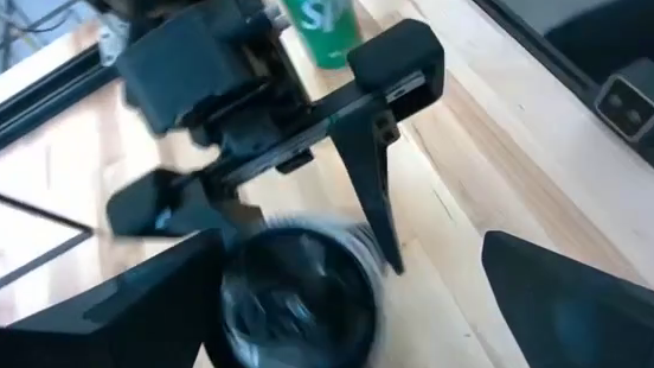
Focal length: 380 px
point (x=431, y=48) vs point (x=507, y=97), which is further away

point (x=507, y=97)

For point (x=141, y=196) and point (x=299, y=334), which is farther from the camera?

point (x=141, y=196)

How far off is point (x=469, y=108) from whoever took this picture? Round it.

0.37m

